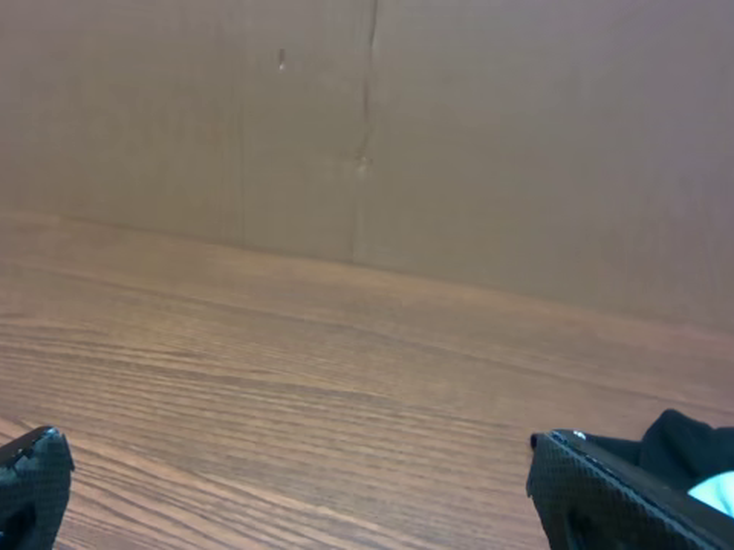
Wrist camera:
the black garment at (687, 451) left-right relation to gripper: Right.
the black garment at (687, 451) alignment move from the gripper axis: Right 26 centimetres, then down 18 centimetres.
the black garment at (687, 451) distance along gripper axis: 19 centimetres.
